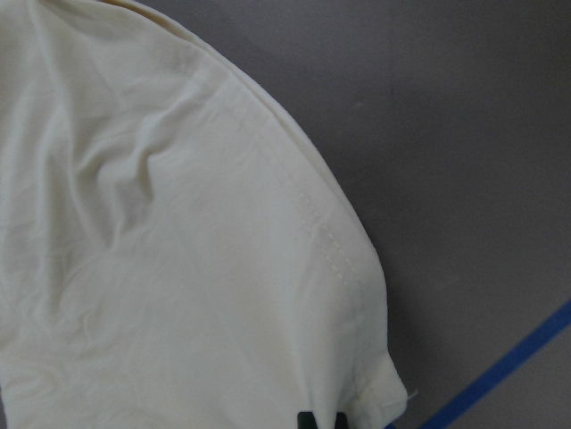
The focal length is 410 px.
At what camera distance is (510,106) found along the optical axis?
23.4 cm

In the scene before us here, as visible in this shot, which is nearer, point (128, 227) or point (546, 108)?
point (546, 108)

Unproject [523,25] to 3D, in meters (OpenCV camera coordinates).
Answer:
(0.133, -0.105, 0.230)

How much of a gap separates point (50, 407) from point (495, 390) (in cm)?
30.4

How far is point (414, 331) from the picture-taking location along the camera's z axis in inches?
10.06

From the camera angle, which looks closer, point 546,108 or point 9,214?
point 546,108

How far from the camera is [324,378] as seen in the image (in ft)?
0.477

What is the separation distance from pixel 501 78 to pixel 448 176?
0.062 metres

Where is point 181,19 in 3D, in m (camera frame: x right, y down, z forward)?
(-0.071, -0.130, 0.277)

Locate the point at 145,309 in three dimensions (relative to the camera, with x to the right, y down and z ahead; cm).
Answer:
(-9.6, 6.6, 28.2)

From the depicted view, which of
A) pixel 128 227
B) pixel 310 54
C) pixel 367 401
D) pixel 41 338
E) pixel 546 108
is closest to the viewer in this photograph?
pixel 367 401

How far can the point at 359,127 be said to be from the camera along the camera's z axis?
0.255 meters

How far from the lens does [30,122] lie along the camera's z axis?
295 millimetres

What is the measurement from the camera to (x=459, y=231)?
0.804ft

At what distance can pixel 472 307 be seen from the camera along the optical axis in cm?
24.7

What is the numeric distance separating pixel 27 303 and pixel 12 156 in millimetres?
108

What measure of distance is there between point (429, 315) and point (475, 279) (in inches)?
1.37

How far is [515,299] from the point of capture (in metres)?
0.241

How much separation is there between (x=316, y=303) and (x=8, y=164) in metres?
0.265

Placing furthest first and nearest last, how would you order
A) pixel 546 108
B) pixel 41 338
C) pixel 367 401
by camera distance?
pixel 41 338 > pixel 546 108 > pixel 367 401

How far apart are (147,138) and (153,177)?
0.026 metres

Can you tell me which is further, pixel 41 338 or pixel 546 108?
pixel 41 338

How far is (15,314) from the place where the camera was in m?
0.307
